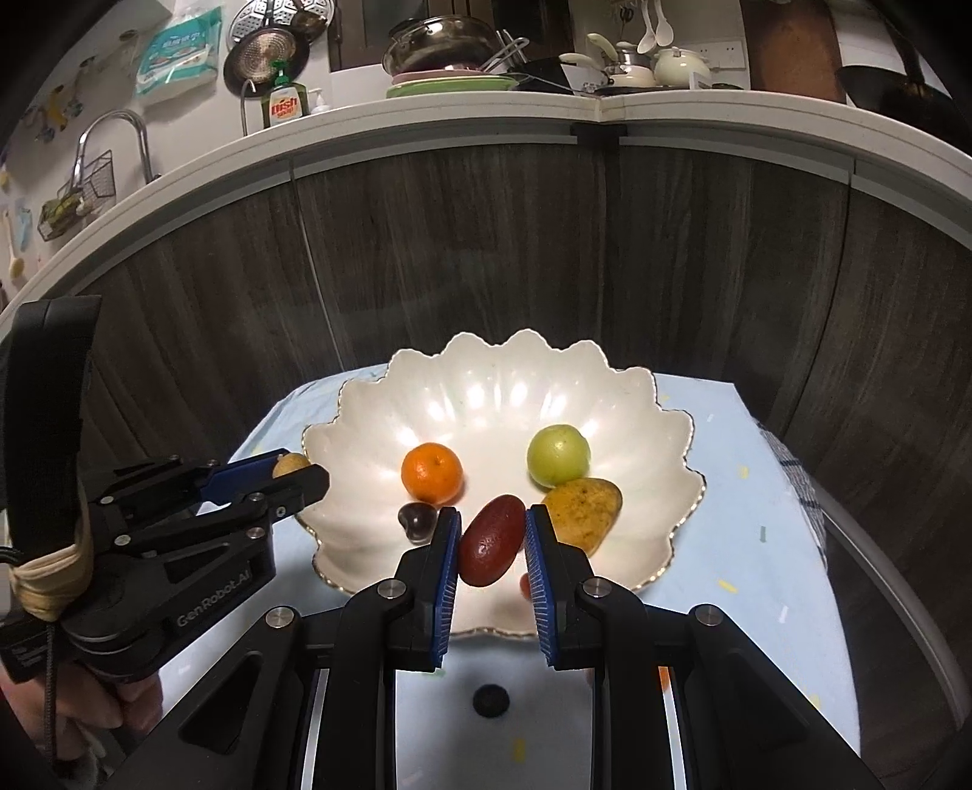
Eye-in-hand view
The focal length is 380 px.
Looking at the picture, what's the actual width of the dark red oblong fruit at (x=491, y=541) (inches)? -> 0.7
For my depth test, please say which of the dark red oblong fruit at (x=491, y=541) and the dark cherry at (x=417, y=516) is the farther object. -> dark cherry
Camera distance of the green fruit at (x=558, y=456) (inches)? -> 10.2
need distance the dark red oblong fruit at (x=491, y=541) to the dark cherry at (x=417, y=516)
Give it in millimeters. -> 150
